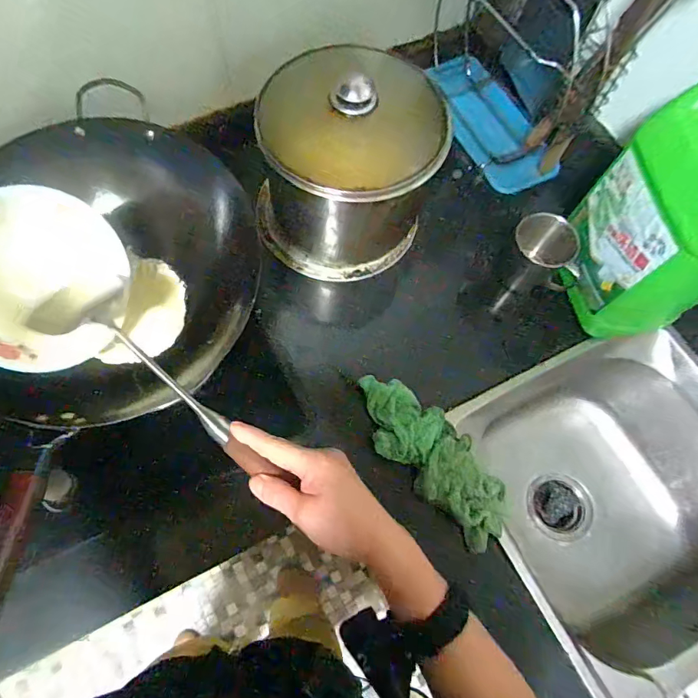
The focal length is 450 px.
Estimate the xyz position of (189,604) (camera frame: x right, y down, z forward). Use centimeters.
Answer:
(-43.5, 69.8, 113.8)

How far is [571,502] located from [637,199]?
48.7 centimetres

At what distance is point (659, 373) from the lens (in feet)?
2.29

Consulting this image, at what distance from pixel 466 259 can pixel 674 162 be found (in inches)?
11.74

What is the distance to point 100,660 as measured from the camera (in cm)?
104.9

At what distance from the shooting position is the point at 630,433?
78.0cm

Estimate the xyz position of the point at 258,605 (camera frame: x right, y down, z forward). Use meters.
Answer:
(-0.249, 0.708, 1.162)

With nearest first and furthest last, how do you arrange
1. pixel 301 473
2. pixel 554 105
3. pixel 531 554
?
pixel 301 473
pixel 554 105
pixel 531 554

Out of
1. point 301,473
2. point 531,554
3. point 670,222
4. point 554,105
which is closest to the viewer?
point 301,473

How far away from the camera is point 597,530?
761 mm

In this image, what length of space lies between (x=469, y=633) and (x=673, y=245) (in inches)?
17.20

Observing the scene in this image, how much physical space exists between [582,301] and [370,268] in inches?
11.50

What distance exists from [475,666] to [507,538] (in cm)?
24.9

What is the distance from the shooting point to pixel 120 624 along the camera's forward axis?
1093 mm

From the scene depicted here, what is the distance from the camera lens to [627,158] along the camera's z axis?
564 mm

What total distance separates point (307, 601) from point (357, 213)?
3.364ft

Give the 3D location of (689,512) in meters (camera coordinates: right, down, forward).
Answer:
(0.543, 0.268, 0.753)

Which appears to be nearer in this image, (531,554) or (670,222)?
(670,222)

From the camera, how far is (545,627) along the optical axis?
0.53 metres

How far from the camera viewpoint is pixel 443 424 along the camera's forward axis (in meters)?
0.58

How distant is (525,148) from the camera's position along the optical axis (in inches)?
28.38

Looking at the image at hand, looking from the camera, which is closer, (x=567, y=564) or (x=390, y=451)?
(x=390, y=451)

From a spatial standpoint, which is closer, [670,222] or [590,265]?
[670,222]
